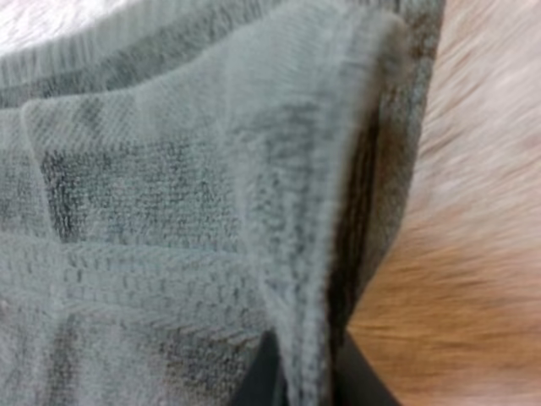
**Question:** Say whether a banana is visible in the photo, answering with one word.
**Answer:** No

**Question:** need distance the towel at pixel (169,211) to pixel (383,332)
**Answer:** 6.8 centimetres.

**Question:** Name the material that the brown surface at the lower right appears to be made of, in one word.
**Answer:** Wood

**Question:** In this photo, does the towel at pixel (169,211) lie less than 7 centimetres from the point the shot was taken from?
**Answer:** Nope.

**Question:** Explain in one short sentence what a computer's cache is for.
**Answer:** A cache keeps frequently used data close at hand so it can be accessed faster.

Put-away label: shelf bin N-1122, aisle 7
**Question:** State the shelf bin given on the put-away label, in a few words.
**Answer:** Bin N-1122

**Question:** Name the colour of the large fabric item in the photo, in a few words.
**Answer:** Grey, slightly greenish

